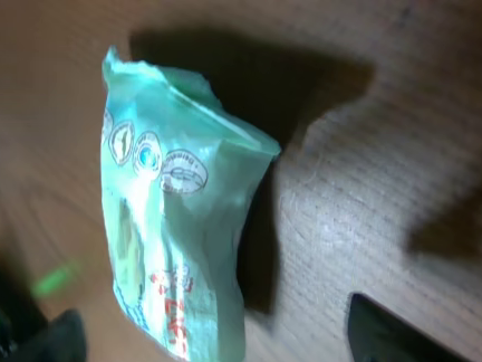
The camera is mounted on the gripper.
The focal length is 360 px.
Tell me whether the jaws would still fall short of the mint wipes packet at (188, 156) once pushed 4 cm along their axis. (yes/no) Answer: no
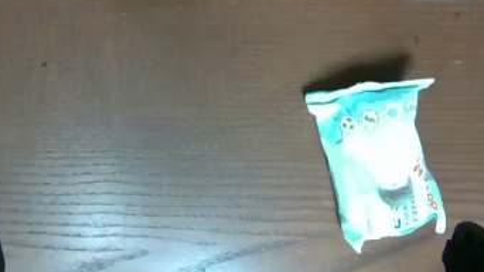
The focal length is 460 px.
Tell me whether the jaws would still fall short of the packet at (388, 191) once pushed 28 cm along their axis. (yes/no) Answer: no
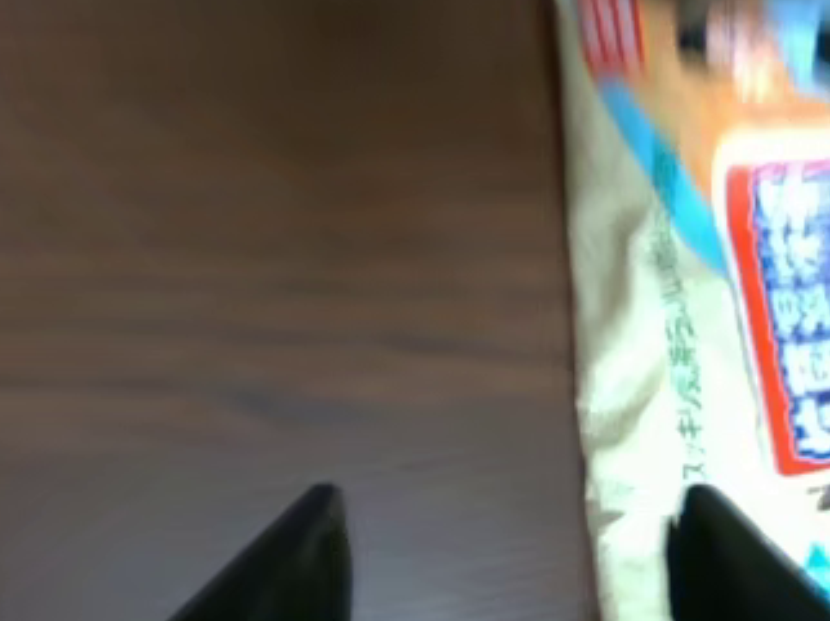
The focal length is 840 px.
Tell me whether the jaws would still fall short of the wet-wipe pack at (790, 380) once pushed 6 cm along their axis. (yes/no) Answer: yes
